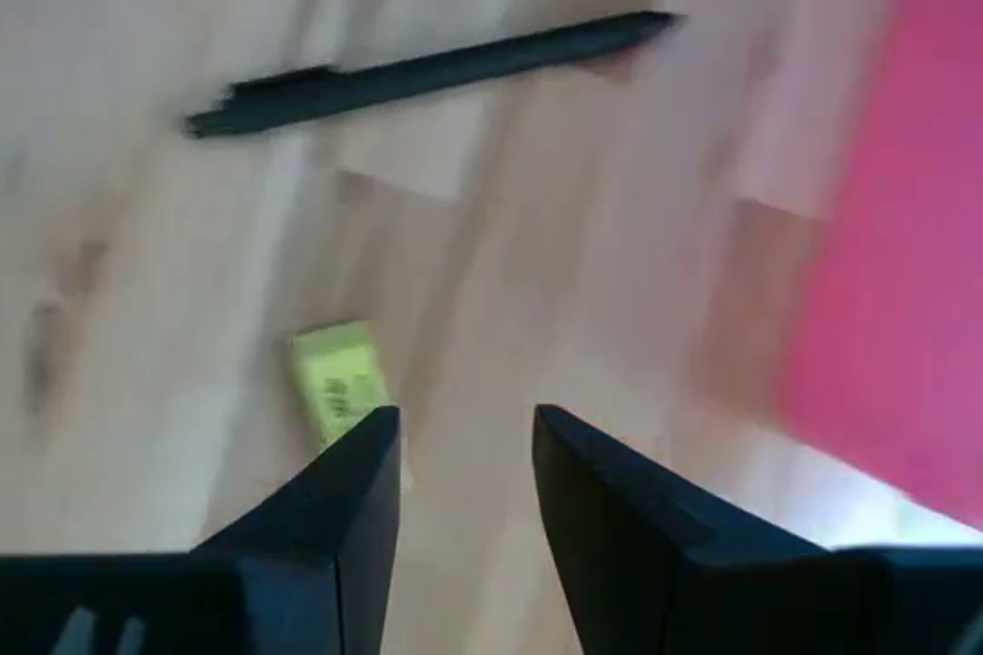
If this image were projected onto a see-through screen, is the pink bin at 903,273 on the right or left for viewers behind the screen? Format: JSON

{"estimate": "left"}

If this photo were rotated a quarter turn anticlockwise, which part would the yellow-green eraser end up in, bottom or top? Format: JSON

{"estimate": "bottom"}

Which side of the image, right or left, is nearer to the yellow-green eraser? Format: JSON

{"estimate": "left"}

